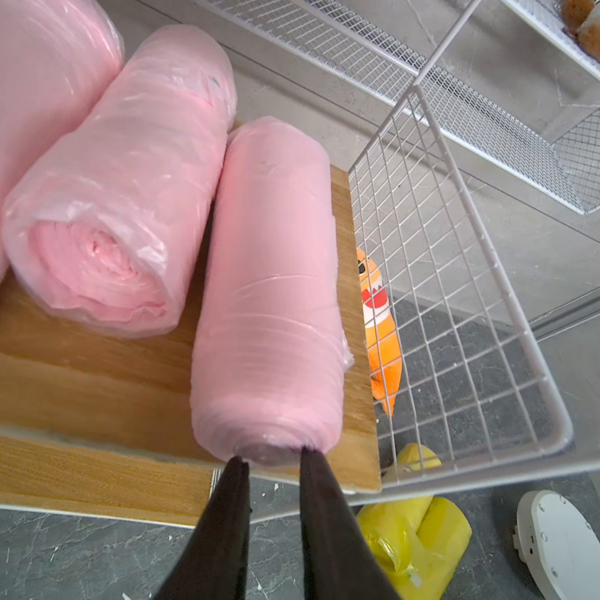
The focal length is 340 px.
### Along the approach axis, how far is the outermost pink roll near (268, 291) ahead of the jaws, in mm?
Ignoring sideways offset, the outermost pink roll near (268, 291) is ahead of the fingertips along the gripper's axis by 25 mm.

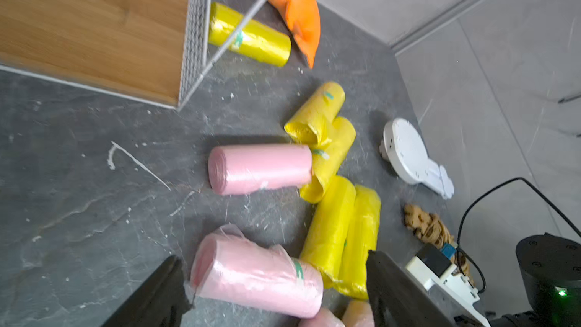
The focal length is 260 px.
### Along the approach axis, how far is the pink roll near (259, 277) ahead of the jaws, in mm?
Ignoring sideways offset, the pink roll near (259, 277) is ahead of the fingertips along the gripper's axis by 91 mm.

